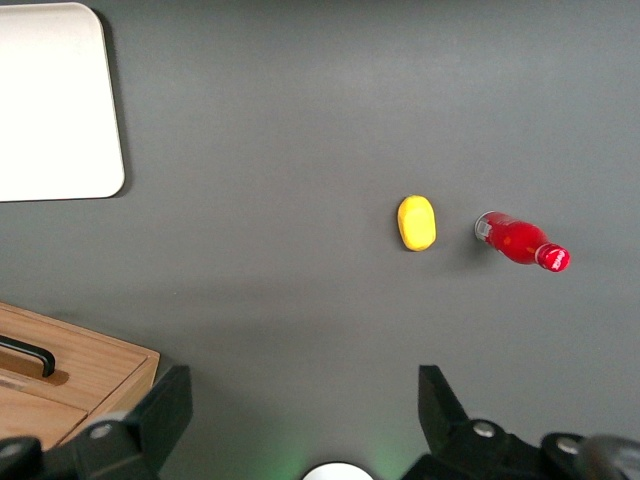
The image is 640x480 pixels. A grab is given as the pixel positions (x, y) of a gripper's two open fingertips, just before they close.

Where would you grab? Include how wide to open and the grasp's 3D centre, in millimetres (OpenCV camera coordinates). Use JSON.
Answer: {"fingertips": [[521, 278], [556, 221]], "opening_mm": 74, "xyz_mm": [240, 11, 429]}

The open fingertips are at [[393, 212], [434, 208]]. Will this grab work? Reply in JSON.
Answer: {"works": true}

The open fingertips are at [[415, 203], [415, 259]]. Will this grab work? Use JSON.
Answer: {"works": false, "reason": "finger_hits_object"}

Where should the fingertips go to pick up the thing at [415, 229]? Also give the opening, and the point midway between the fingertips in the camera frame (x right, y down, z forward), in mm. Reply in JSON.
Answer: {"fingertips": [[390, 223], [438, 220]], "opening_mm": 70, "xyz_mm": [133, -28, 569]}

